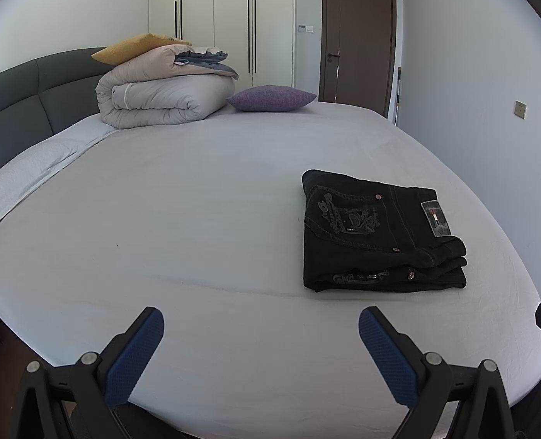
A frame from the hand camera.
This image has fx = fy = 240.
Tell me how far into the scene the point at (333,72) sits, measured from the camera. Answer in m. I'd estimate 2.771 m.
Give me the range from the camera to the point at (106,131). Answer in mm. Looks like 1111 mm.
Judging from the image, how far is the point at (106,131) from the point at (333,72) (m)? Somewhere around 2.878 m.
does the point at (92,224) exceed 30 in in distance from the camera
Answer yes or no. No
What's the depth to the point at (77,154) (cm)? 86.7 cm or so.
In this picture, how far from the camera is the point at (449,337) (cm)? About 19.7 cm from the camera.
